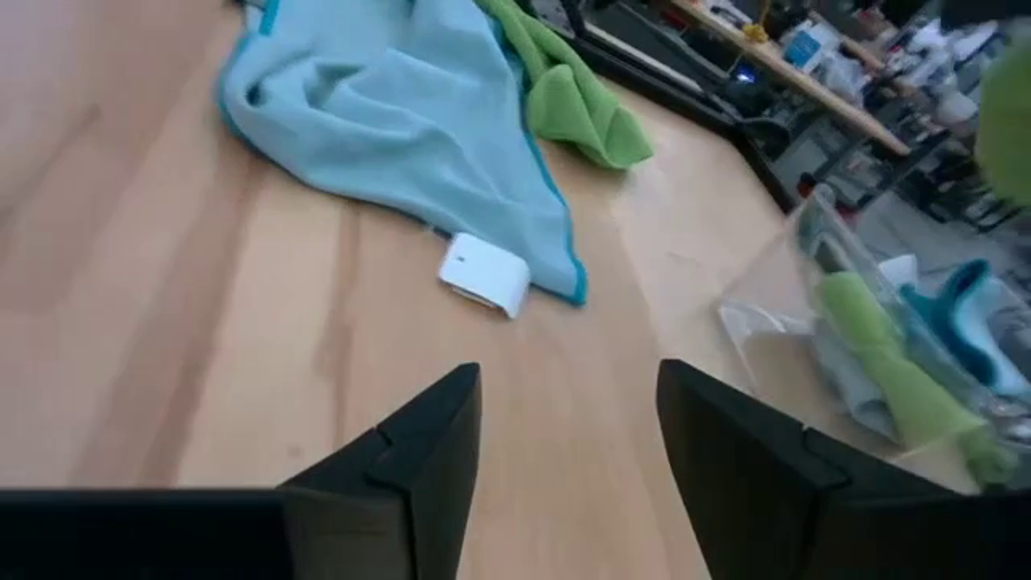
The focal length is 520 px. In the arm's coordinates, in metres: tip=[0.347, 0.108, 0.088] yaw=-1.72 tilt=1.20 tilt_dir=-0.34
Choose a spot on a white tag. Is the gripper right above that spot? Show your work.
White tag: pixel (485, 273)
Where the gripper would land: (410, 546)
Gap right in the picture ~ 0.016 m
Gap up in the picture ~ 0.137 m
Picture right, in the arm's axes = (cos(yaw), sin(yaw)) = (cos(-1.72), sin(-1.72)) = (-0.149, -0.989)
Picture up, in the arm's axes = (-sin(yaw), cos(yaw)) = (0.989, -0.149)
Move = gap right * picture right + gap up * picture up = 0.016 * (-0.149, -0.989) + 0.137 * (0.989, -0.149) = (0.133, -0.036) m
Target = tip + move = (0.347, 0.108) + (0.133, -0.036) = (0.480, 0.072) m
Length of the move = sqrt(0.133**2 + (-0.036)**2) = 0.138 m
Lined up (within 0.02 m)? 0.138 >= 0.02, so no
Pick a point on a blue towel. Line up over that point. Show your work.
Blue towel: pixel (371, 89)
Where the gripper would land: (410, 546)
Gap right in the picture ~ -0.070 m
Gap up in the picture ~ 0.231 m
Picture right, in the arm's axes = (cos(yaw), sin(yaw)) = (cos(-1.72), sin(-1.72)) = (-0.149, -0.989)
Picture up, in the arm's axes = (-sin(yaw), cos(yaw)) = (0.989, -0.149)
Move = gap right * picture right + gap up * picture up = -0.070 * (-0.149, -0.989) + 0.231 * (0.989, -0.149) = (0.239, 0.035) m
Target = tip + move = (0.347, 0.108) + (0.239, 0.035) = (0.586, 0.143) m
Length of the move = sqrt(0.239**2 + 0.035**2) = 0.242 m
Lined up before moving (within 0.02 m)? 0.242 >= 0.02, so no
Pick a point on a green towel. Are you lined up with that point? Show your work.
Green towel: pixel (577, 115)
Where the gripper would land: (410, 546)
Gap right in the picture ~ 0.074 m
Gap up in the picture ~ 0.326 m
Picture right, in the arm's axes = (cos(yaw), sin(yaw)) = (cos(-1.72), sin(-1.72)) = (-0.149, -0.989)
Picture up, in the arm's axes = (-sin(yaw), cos(yaw)) = (0.989, -0.149)
Move = gap right * picture right + gap up * picture up = 0.074 * (-0.149, -0.989) + 0.326 * (0.989, -0.149) = (0.311, -0.122) m
Target = tip + move = (0.347, 0.108) + (0.311, -0.122) = (0.658, -0.014) m
Length of the move = sqrt(0.311**2 + (-0.122)**2) = 0.334 m
Lined up (within 0.02 m)? 0.334 >= 0.02, so no
